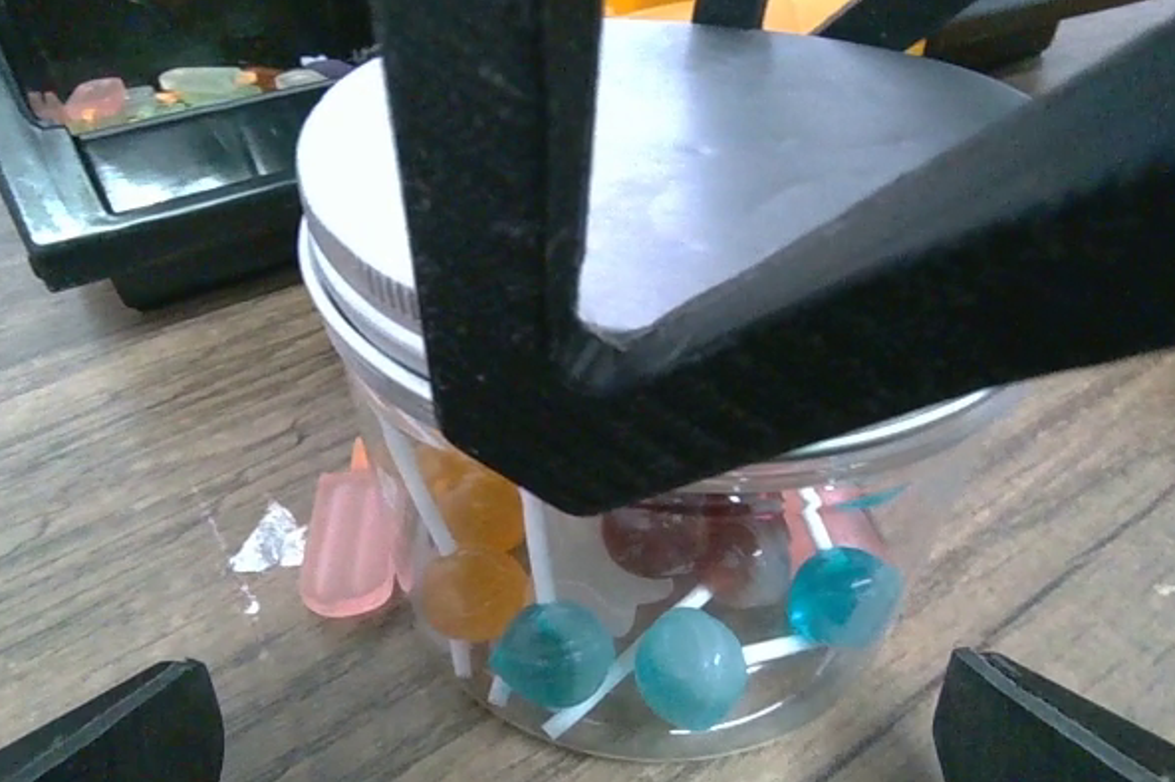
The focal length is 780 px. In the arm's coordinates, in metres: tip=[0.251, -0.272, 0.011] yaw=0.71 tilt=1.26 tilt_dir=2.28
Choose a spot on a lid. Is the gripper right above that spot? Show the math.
Lid: pixel (705, 173)
Spot straight below the gripper: (578, 703)
Offset right in the picture ≈ 0.012 m
Offset up in the picture ≈ 0.026 m
Picture right, in the arm's axes = (cos(yaw), sin(yaw)) = (cos(0.71), sin(0.71)) = (0.758, 0.652)
Picture up, in the arm's axes = (-sin(yaw), cos(yaw)) = (-0.652, 0.758)
Move = offset right * picture right + offset up * picture up = 0.012 * (0.758, 0.652) + 0.026 * (-0.652, 0.758) = (-0.008, 0.028) m
New position = tip + move = (0.251, -0.272) + (-0.008, 0.028) = (0.243, -0.244) m
Length of the move = sqrt((-0.008)^2 + 0.028^2) = 0.029 m
Lined up (within 0.02 m)? 0.029 >= 0.02, so no
